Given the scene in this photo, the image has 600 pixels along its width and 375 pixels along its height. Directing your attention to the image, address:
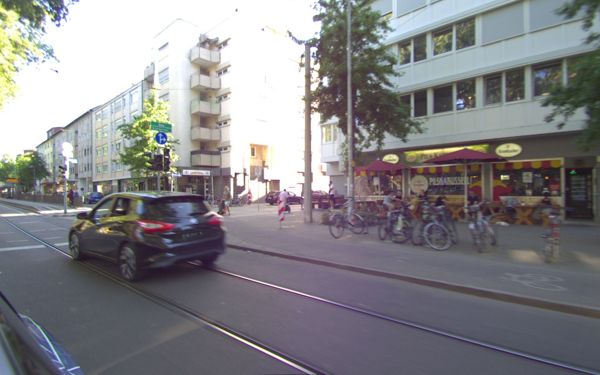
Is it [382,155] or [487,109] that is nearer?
[487,109]

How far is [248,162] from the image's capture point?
110ft

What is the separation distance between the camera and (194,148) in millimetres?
33363

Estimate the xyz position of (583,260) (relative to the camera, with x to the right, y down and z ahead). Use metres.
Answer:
(5.52, 1.39, 5.98)

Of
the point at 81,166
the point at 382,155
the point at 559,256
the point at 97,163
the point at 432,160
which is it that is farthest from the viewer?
the point at 81,166

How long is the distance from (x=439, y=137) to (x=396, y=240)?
829 cm

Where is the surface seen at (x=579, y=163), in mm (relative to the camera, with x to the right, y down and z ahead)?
(11003, -858, 12055)

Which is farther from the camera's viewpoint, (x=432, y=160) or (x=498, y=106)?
(x=432, y=160)

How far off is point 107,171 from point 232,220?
51.9 metres

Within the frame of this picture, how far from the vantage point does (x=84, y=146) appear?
190ft

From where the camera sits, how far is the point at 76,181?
199 ft

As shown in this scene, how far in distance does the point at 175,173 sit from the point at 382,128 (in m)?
19.9

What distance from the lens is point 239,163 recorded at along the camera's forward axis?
107ft

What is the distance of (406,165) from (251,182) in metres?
20.3

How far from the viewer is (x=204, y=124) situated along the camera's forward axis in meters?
35.2

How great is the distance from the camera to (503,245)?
299 inches

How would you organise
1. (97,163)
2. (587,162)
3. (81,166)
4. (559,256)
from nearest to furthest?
(559,256)
(587,162)
(97,163)
(81,166)

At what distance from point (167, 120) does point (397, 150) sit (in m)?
26.4

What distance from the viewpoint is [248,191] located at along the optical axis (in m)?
32.2

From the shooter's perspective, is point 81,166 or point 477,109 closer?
point 477,109

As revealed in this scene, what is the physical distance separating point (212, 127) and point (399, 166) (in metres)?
24.1

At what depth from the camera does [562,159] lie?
12403 mm

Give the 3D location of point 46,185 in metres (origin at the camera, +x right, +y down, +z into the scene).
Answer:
(-61.99, -0.20, 77.68)
